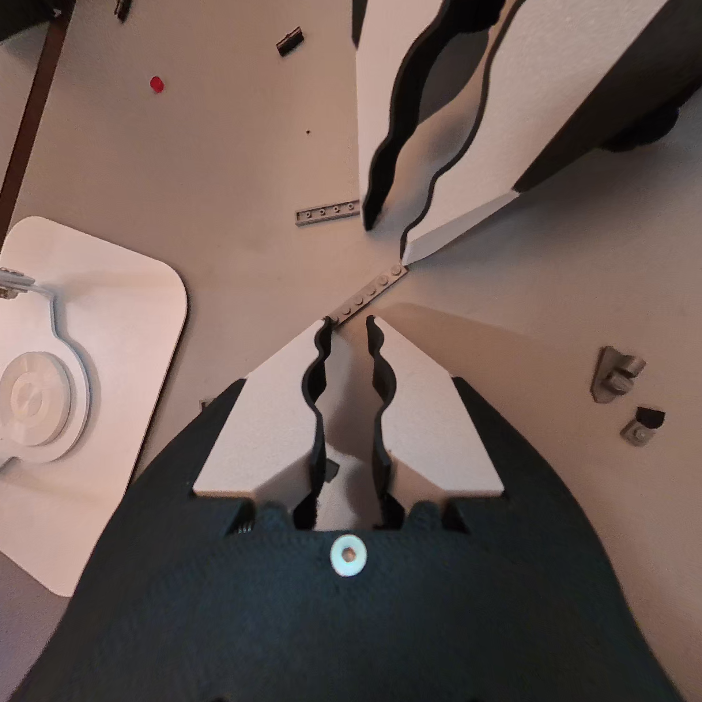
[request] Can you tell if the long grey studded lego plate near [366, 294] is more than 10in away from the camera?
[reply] no
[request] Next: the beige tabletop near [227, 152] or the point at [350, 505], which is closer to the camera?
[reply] the point at [350, 505]
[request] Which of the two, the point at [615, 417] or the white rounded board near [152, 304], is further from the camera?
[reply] the white rounded board near [152, 304]
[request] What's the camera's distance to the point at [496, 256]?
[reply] 5.5in
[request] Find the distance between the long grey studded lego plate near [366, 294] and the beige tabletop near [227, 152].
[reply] 4.9in
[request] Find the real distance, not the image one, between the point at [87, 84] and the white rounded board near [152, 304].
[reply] 6.7in
